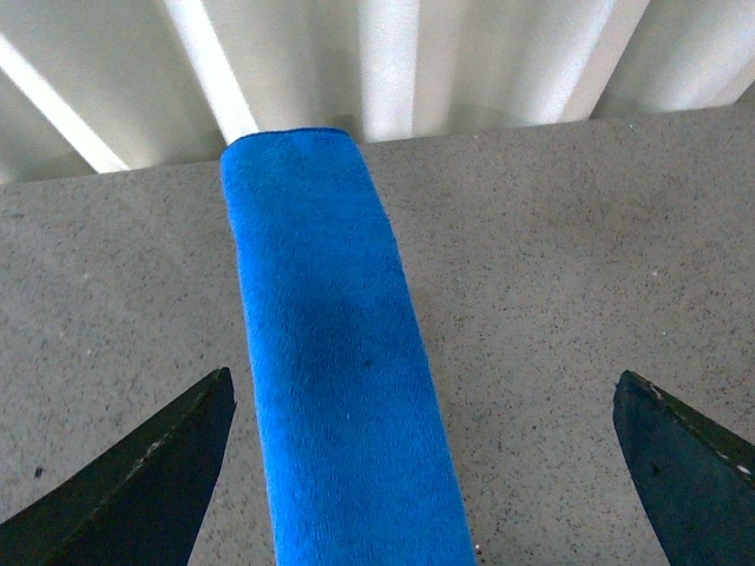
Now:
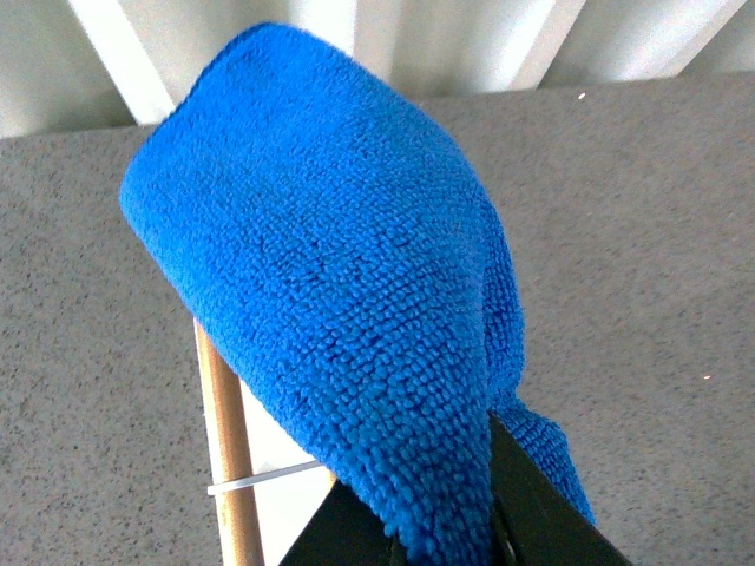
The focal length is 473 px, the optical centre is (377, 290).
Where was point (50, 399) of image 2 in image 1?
[154, 376]
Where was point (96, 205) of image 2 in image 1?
[197, 222]
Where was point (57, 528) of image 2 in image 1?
hidden
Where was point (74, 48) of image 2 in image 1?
[190, 98]
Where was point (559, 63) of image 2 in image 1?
[609, 96]
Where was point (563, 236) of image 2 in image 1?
[609, 253]
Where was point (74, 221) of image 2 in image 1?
[180, 234]
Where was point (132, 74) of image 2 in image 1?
[233, 116]
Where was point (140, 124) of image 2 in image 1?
hidden
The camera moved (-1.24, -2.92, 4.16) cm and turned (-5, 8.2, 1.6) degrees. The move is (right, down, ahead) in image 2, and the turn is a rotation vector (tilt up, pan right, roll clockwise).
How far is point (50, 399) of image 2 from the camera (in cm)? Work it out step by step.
Same point in image 1: (154, 376)
Lens distortion: small
Without the rotation = (154, 376) rotated by (5, -8.2, -1.6) degrees = (71, 347)
Shift in y = 347 - 399 = -52 px
Pixels from centre = 347 - 290 = 57 px
Depth = (focal length * move down - pixels from centre * move ahead) / shift = (473 * (-2.92) - 57 * 4.16) / (-52) = (-1381.16 - 237.12) / (-52) = -1618.28 / (-52) = 31.1 cm
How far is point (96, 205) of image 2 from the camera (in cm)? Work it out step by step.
Same point in image 1: (197, 222)
Lens distortion: small
Without the rotation = (197, 222) rotated by (5, -8.2, -1.6) degrees = (108, 179)
Shift in y = 179 - 205 = -26 px
Pixels from centre = 179 - 290 = -111 px
Depth = (focal length * move down - pixels from centre * move ahead) / shift = (473 * (-2.92) - (-111) * 4.16) / (-26) = (-1381.16 - (-461.76)) / (-26) = -919.4 / (-26) = 35.4 cm
